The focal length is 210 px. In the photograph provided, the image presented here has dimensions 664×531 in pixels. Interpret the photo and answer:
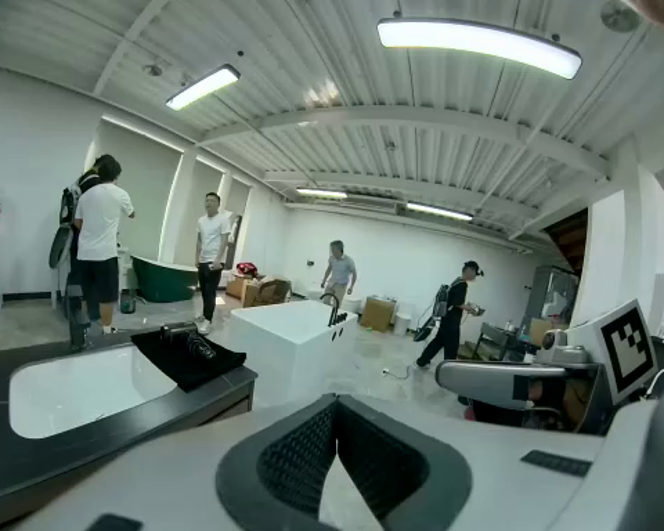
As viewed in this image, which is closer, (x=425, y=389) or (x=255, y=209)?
(x=425, y=389)

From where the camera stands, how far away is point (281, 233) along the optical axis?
20.399ft

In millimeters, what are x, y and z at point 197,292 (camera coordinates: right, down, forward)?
(-2876, 508, 3997)

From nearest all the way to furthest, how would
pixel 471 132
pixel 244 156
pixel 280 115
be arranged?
pixel 471 132 → pixel 280 115 → pixel 244 156

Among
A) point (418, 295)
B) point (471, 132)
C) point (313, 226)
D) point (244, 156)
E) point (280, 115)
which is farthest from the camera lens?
point (313, 226)

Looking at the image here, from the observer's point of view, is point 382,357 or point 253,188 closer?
point 382,357

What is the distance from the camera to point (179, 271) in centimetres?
305.1

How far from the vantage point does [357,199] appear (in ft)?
16.821

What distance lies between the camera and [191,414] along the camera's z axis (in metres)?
0.351

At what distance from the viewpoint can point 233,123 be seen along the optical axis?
9.508 ft

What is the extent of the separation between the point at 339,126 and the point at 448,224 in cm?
359.4

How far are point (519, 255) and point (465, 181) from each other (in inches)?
113.21

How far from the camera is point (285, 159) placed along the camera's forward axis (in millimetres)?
4061

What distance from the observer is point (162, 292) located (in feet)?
9.187

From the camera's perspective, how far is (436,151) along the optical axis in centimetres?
259.1

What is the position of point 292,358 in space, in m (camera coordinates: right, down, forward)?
(-0.284, 0.657, 1.369)

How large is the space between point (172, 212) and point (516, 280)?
298.11 inches

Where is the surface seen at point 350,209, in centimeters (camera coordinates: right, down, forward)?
(47.1, -144.3, 533.0)

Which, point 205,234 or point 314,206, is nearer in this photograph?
point 205,234

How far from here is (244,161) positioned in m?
4.236

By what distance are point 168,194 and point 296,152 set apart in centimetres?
245.5

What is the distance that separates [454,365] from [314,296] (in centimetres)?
515.1

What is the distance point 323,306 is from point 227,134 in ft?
10.080
